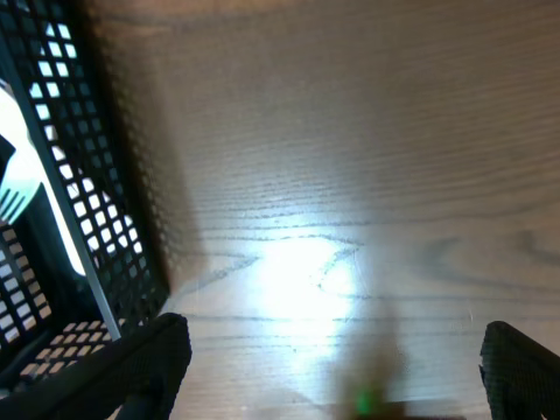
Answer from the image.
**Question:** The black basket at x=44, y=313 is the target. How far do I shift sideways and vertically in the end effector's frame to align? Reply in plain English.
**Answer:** It's 250 mm to the left and 146 mm down in the gripper's frame.

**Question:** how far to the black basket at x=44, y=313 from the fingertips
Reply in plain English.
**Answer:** Around 343 mm to the black basket at x=44, y=313.

